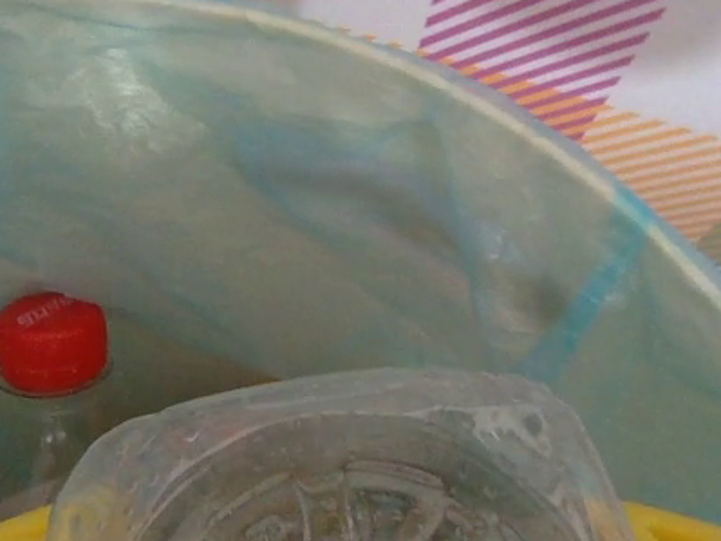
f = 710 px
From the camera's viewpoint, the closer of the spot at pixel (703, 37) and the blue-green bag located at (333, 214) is the blue-green bag located at (333, 214).
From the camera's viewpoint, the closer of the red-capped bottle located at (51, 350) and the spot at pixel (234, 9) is the spot at pixel (234, 9).
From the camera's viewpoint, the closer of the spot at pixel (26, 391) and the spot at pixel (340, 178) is the spot at pixel (340, 178).
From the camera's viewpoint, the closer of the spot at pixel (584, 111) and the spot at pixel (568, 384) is the spot at pixel (568, 384).
